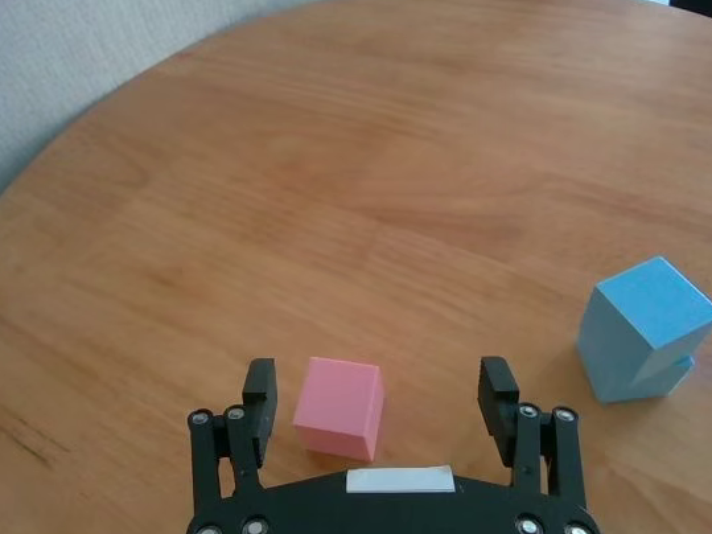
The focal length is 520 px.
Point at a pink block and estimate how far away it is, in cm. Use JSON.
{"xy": [338, 406], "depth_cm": 20.7}
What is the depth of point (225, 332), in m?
0.272
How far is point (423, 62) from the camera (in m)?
0.408
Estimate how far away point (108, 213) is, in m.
0.344
